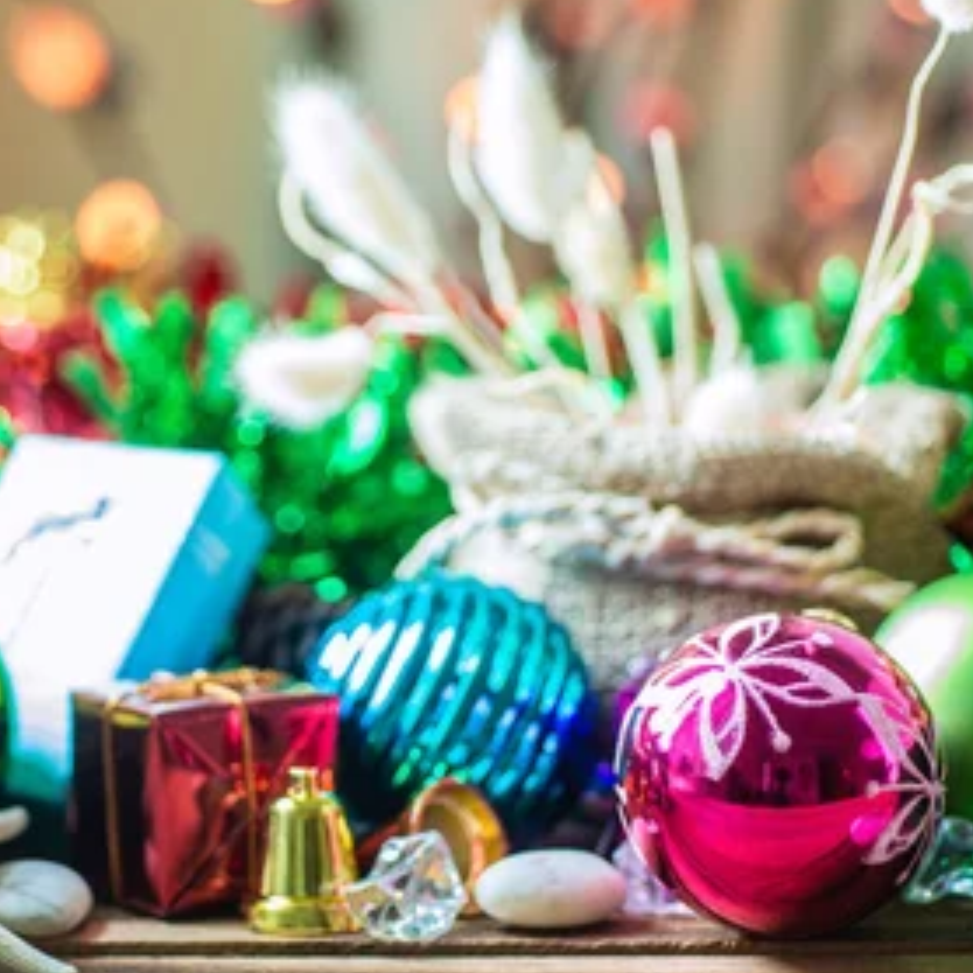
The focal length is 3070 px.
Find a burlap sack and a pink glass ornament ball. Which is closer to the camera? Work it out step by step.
Burlap sack: at (684, 512), depth ≈ 53.3 cm
Pink glass ornament ball: at (782, 775), depth ≈ 46.3 cm
Compare the depths: 46.3 < 53.3
Answer: pink glass ornament ball
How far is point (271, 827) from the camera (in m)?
0.49
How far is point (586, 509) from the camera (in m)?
0.53
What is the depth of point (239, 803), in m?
0.50
